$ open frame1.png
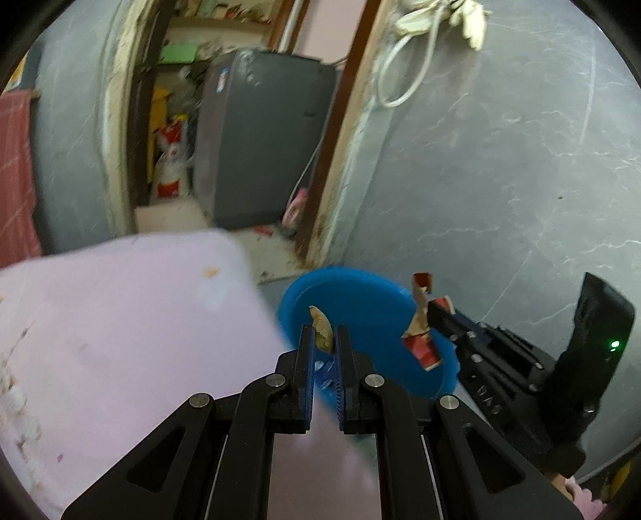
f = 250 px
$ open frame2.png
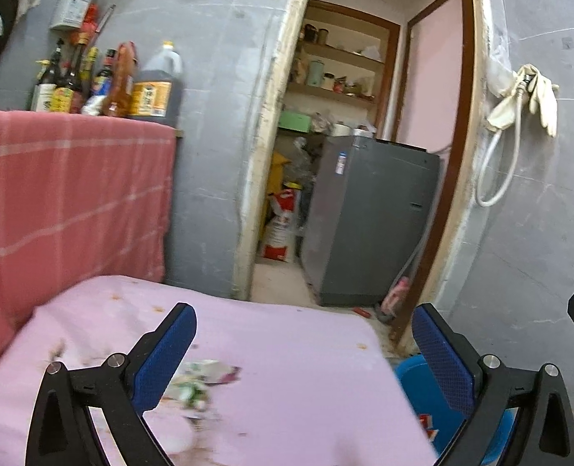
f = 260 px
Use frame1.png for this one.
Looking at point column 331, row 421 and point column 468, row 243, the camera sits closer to point column 331, row 421.
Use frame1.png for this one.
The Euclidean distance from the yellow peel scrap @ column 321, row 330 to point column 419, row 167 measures 73 cm.
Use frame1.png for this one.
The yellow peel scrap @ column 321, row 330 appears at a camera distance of 12 cm.
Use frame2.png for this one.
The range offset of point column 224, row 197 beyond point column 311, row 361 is 44 cm.
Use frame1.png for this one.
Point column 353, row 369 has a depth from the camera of 9 cm.
